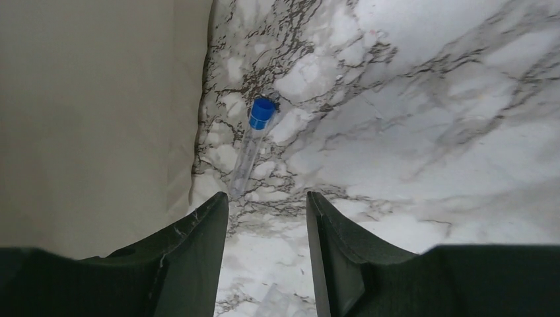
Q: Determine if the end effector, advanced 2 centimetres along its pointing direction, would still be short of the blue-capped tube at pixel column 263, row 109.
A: yes
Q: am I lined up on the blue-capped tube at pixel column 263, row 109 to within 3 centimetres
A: yes
